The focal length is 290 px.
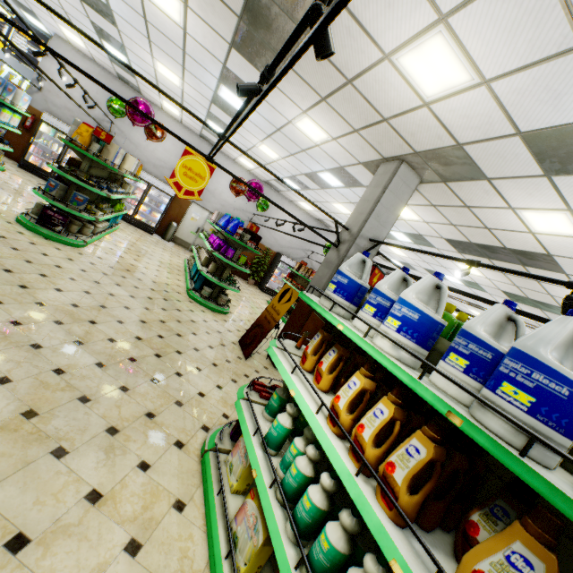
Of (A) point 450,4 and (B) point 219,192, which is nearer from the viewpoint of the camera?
(A) point 450,4

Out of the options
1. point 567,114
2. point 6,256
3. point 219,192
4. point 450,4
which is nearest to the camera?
point 450,4

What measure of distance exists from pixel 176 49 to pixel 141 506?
8.56 m

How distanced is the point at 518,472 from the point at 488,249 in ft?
26.3

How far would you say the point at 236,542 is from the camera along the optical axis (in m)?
2.01

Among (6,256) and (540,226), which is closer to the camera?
(6,256)

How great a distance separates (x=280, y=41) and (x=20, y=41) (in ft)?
45.2

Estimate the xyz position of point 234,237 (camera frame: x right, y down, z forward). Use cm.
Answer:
(-137, -128, 750)

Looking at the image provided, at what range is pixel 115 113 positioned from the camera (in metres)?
7.68

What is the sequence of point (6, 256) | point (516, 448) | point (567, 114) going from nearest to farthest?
point (516, 448), point (567, 114), point (6, 256)

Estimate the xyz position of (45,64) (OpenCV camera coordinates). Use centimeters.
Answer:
(-918, -843, 1090)

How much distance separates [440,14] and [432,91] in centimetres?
101

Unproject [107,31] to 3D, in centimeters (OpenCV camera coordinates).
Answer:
(-491, -700, 788)

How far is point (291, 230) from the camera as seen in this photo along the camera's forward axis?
16078 mm

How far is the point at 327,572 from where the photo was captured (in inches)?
55.6

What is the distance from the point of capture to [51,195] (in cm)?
577

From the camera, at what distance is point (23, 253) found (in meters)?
4.71

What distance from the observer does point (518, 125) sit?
11.7ft

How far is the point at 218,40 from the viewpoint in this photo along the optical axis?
539cm

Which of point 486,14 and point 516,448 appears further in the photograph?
point 486,14

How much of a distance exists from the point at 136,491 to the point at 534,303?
38.0 feet

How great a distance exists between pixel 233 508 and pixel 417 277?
383 cm

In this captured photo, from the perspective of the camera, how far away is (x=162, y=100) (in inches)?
441
